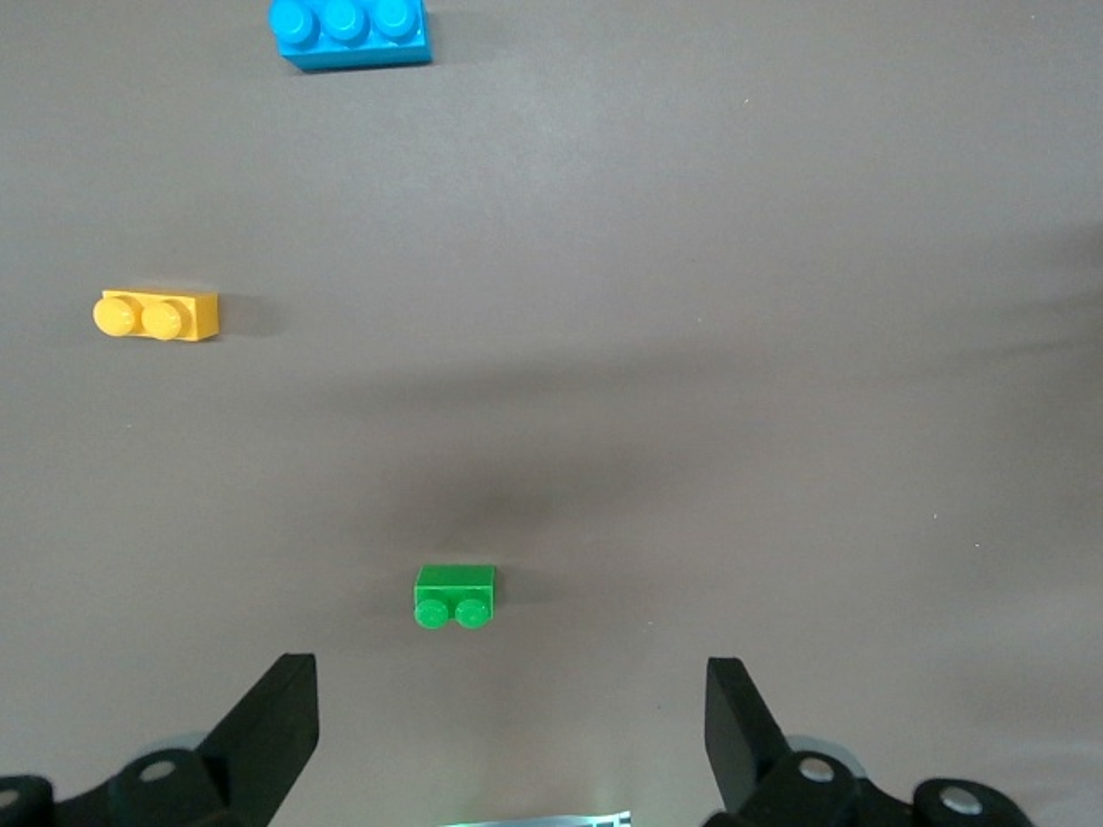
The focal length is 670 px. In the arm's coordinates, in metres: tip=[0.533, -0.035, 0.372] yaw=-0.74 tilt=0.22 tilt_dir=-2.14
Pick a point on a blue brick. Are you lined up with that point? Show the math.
Blue brick: at (352, 30)
Where the gripper would land: (525, 357)
Offset right in the picture ≈ -0.100 m
Offset up in the picture ≈ 0.221 m
Picture right, in the arm's axes = (cos(yaw), sin(yaw)) = (cos(-0.74), sin(-0.74)) = (0.738, -0.674)
Picture up, in the arm's axes = (-sin(yaw), cos(yaw)) = (0.674, 0.738)
Move = offset right * picture right + offset up * picture up = -0.100 * (0.738, -0.674) + 0.221 * (0.674, 0.738) = (0.075, 0.230) m
Target = tip + move = (0.533, -0.035) + (0.075, 0.230) = (0.608, 0.195) m
Distance to move = sqrt(0.075^2 + 0.230^2) = 0.242 m
Lined up (within 0.02 m)? 0.242 >= 0.02, so no
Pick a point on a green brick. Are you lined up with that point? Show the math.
Green brick: at (455, 595)
Where the gripper would land: (525, 357)
Offset right in the picture ≈ -0.063 m
Offset up in the picture ≈ -0.188 m
Picture right, in the arm's axes = (cos(yaw), sin(yaw)) = (cos(-0.74), sin(-0.74)) = (0.738, -0.674)
Picture up, in the arm's axes = (-sin(yaw), cos(yaw)) = (0.674, 0.738)
Move = offset right * picture right + offset up * picture up = -0.063 * (0.738, -0.674) + (-0.188) * (0.674, 0.738) = (-0.173, -0.096) m
Target = tip + move = (0.533, -0.035) + (-0.173, -0.096) = (0.360, -0.131) m
Distance to move = sqrt((-0.173)^2 + (-0.096)^2) = 0.198 m
Lined up (within 0.02 m)? 0.198 >= 0.02, so no
